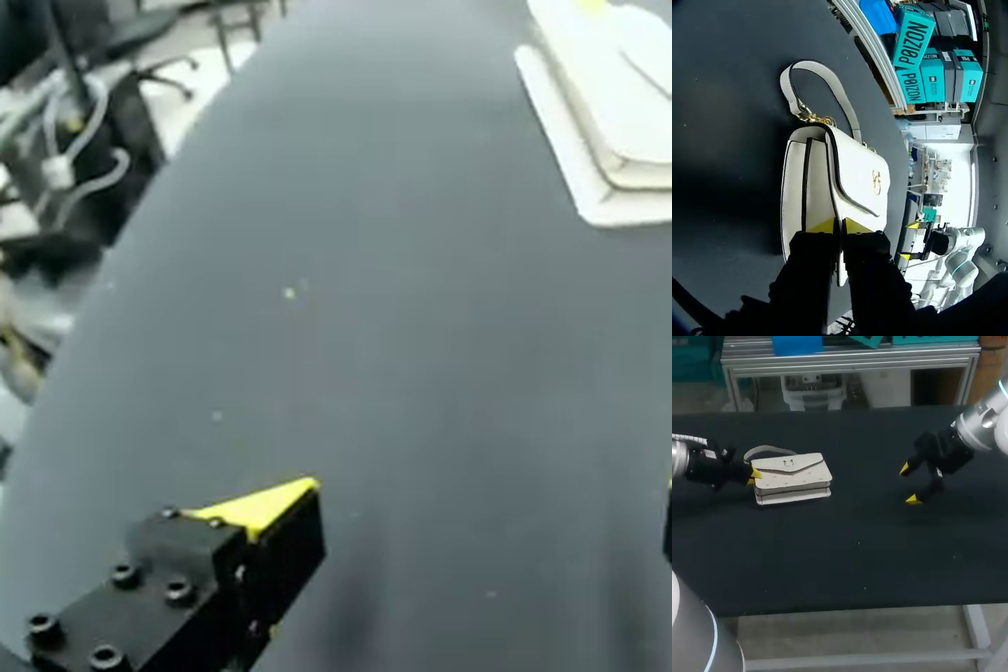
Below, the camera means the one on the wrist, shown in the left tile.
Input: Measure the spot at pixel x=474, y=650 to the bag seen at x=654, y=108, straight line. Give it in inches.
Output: about 11.3 in
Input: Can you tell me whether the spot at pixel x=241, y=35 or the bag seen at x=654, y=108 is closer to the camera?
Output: the bag seen at x=654, y=108
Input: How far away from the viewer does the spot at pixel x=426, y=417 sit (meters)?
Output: about 0.203 m
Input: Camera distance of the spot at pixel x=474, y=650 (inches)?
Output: about 5.8 in
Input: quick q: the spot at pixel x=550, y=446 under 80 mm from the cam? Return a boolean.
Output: false
